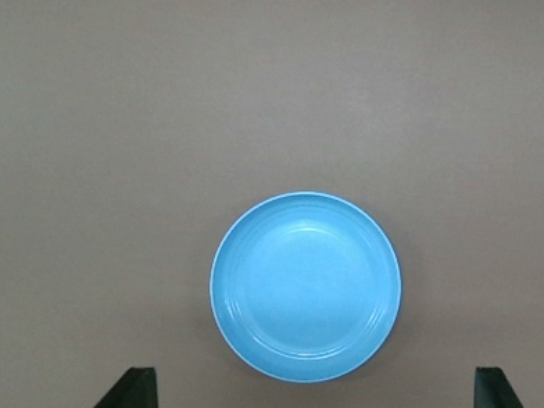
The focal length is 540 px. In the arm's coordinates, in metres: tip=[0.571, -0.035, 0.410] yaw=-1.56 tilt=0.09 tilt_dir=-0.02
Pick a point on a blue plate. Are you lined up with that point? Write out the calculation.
Blue plate: pixel (306, 269)
Going straight down, the gripper lands at: (341, 235)
Error right in the image: about -0.038 m
Error up in the image: about -0.036 m
Image right, in the arm's axes = (cos(yaw), sin(yaw)) = (cos(-1.56), sin(-1.56)) = (0.011, -1.000)
Image up, in the arm's axes = (-sin(yaw), cos(yaw)) = (1.000, 0.011)
Move = error right * image right + error up * image up = -0.038 * (0.011, -1.000) + (-0.036) * (1.000, 0.011) = (-0.036, 0.038) m
New position = tip + move = (0.571, -0.035) + (-0.036, 0.038) = (0.535, 0.003) m
Length of the move = sqrt((-0.036)^2 + 0.038^2) = 0.052 m
Lined up (within 0.02 m)? 0.052 >= 0.02, so no
